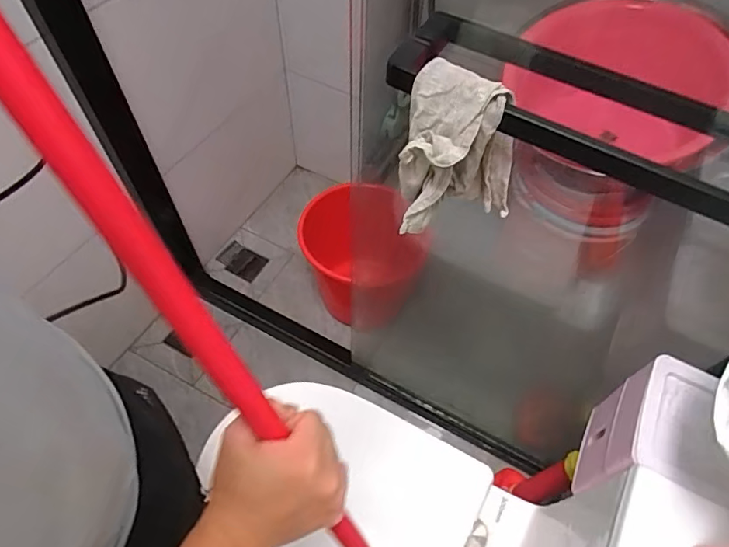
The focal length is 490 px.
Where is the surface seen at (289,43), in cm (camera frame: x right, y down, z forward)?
(-22.1, -69.2, 148.7)

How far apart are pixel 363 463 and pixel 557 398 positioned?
536 mm

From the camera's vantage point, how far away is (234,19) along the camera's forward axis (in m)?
1.602

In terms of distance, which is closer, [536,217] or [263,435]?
[263,435]

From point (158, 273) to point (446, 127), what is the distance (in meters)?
0.303

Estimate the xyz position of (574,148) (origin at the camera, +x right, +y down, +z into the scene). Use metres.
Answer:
(0.195, -0.117, 0.440)

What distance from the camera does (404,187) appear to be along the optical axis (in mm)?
517

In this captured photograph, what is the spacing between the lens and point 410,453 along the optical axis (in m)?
0.855

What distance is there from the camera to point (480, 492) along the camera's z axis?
0.811 m

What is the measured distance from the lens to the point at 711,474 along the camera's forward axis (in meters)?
0.543

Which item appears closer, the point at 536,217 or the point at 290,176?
the point at 536,217

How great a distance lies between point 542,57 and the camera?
50.8 centimetres

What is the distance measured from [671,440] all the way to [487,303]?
0.583 meters

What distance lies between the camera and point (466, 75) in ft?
1.517

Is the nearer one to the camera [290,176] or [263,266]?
[263,266]

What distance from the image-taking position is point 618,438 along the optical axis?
2.217ft

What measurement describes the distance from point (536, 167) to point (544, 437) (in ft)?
2.224

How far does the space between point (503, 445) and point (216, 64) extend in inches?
62.39

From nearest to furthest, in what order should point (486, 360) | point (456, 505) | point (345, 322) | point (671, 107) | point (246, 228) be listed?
point (671, 107)
point (456, 505)
point (486, 360)
point (345, 322)
point (246, 228)

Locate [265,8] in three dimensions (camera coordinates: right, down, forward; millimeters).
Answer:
(-287, -775, 1450)

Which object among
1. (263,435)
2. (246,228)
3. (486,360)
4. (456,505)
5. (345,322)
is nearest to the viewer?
(263,435)

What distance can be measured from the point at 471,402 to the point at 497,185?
0.866 m

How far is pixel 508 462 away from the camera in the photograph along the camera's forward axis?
1.233 m
